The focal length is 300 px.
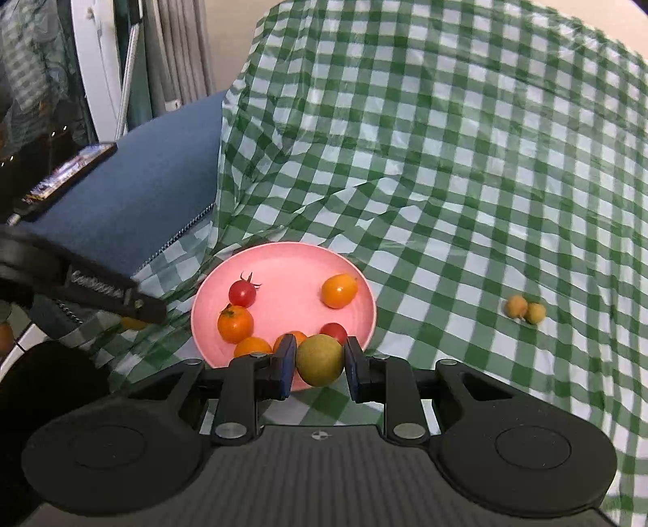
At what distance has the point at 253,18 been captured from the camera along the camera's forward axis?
0.670m

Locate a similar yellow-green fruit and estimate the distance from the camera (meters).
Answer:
[319,360], 0.128 meters

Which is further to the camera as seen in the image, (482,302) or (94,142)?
(94,142)

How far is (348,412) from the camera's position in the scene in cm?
25.8

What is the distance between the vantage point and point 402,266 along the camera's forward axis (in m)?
0.392

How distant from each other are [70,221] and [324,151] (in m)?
0.437

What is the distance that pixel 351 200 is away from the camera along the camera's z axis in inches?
18.80

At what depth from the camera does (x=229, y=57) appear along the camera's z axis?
0.803 meters

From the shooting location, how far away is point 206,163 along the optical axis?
0.393 metres

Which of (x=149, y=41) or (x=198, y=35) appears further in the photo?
(x=198, y=35)

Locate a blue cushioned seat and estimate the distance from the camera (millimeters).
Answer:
[154,170], 331 millimeters

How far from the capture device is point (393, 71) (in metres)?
0.476

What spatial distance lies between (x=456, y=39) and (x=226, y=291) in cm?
59.3

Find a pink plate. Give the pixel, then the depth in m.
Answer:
(284,264), 0.378 m

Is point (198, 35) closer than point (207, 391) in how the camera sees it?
No

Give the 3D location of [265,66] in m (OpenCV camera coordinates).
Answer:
(-0.114, -0.407, 0.495)

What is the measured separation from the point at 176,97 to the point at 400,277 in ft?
2.618

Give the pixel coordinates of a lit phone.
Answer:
(69, 174)

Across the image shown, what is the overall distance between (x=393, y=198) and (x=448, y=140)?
0.163 meters

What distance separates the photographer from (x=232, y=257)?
36.1cm

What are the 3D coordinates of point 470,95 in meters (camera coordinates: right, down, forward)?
(0.274, -0.325, 0.442)
